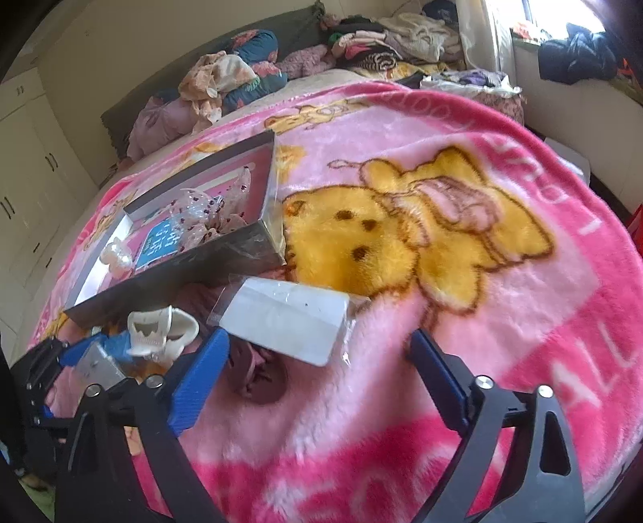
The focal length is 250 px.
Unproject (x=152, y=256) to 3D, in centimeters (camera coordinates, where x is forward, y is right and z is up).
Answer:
(23.6, -19.1, 1.0)

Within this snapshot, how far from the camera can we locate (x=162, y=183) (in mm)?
321

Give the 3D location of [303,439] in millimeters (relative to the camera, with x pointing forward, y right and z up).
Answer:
(87, -7, -76)

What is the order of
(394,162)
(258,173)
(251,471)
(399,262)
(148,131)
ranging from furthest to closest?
(148,131)
(258,173)
(394,162)
(399,262)
(251,471)

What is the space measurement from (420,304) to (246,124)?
0.624 m

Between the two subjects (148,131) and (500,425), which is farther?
(148,131)

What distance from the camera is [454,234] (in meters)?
0.145

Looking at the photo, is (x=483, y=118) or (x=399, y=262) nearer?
(x=399, y=262)

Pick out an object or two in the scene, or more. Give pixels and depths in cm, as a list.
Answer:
- plastic sleeve (285, 322): 12.0 cm
- dark brown clip (261, 381): 11.3 cm

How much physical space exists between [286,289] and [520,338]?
0.454 ft

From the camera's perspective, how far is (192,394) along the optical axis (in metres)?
0.073

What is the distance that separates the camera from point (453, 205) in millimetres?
166

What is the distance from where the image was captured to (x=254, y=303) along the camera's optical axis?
13.6 cm

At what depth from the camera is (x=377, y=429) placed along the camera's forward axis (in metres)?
0.091

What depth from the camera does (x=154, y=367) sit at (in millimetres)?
150

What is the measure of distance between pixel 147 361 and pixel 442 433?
8.21 inches

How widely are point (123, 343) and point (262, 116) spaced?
62.6 cm

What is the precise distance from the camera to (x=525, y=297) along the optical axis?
111 mm
